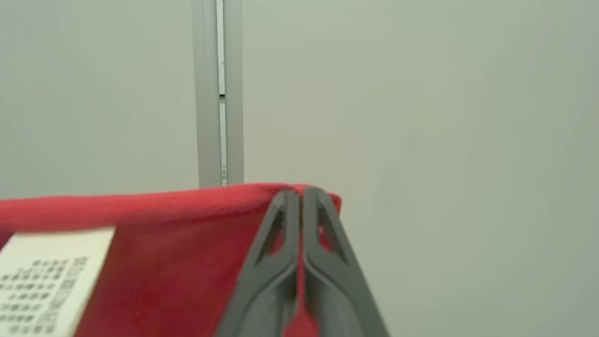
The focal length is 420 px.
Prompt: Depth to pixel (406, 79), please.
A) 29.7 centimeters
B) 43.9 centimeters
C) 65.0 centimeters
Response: C

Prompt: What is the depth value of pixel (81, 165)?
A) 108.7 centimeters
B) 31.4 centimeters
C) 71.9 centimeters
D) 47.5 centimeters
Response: C

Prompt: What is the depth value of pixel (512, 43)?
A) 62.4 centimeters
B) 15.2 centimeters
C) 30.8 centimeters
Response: A

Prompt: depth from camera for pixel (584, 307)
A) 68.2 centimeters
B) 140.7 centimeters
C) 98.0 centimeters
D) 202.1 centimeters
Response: A

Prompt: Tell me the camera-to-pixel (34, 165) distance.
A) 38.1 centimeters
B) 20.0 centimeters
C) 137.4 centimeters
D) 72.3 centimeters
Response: D

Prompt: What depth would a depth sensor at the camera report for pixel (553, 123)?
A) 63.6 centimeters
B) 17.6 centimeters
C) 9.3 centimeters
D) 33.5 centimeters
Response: A

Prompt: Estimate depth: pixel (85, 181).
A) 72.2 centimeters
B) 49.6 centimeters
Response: A

